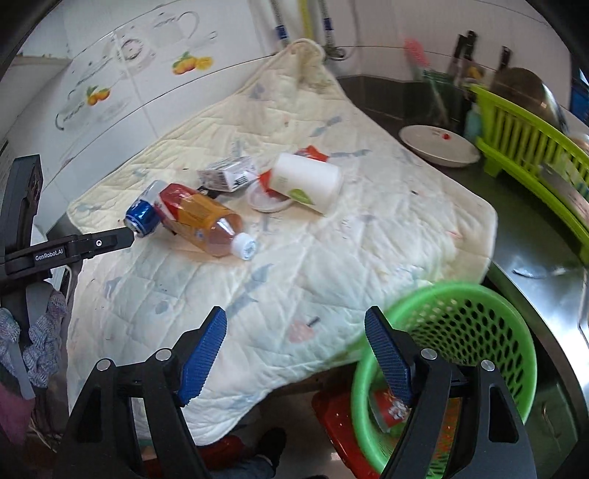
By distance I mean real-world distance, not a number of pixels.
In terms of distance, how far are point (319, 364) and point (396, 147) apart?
0.40 meters

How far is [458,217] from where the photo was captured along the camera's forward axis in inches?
10.19

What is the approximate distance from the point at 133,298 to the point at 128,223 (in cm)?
15.6

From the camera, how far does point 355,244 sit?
27.0 cm

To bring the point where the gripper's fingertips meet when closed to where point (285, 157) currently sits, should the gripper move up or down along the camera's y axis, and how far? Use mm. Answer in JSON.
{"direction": "up", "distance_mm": 152}

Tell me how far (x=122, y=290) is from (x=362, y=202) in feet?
1.35

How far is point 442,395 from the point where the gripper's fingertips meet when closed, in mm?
92

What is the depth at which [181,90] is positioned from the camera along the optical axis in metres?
0.39

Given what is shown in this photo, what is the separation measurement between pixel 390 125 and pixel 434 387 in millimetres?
640

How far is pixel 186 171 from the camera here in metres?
0.47

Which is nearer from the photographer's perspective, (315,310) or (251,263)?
(315,310)

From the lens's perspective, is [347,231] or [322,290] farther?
[347,231]

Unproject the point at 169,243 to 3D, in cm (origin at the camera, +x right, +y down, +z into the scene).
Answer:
(-21.1, -1.3, 34.5)

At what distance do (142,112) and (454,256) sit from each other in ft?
2.24

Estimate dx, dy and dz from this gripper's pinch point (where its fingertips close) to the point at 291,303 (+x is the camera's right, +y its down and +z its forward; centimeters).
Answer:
(-0.4, 2.0, 11.0)

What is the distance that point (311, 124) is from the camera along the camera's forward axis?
45.9cm

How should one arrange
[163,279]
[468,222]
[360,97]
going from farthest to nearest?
1. [360,97]
2. [163,279]
3. [468,222]

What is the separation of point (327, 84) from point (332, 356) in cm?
54.8

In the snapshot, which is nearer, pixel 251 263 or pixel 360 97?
pixel 251 263

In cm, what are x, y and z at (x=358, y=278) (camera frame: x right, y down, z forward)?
(7.1, 3.0, 24.2)

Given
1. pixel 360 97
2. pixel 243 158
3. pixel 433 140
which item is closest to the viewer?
pixel 243 158

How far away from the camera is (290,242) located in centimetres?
29.3

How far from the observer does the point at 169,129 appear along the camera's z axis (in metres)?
0.44

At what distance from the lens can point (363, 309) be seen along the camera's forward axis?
0.23m

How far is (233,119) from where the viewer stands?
18.00 inches

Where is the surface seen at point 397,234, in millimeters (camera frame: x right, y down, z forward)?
(131, -20, 264)

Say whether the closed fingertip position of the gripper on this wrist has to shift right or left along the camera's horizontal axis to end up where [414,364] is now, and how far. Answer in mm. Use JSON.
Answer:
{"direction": "right", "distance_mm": 45}
